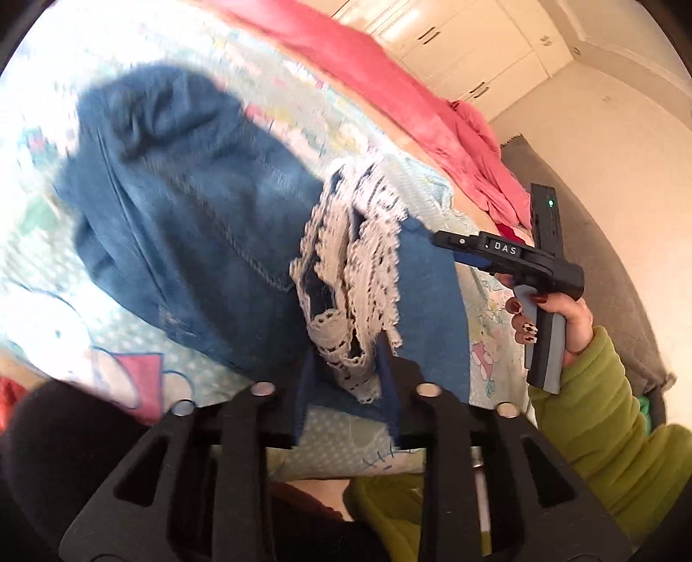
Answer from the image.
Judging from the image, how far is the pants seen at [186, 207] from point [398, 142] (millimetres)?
Approx. 611mm.
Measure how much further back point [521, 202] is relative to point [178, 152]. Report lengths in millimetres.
Approx. 977mm.
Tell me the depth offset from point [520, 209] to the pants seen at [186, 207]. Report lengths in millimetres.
Approx. -1005mm.
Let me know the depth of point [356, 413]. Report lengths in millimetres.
Approx. 150mm.
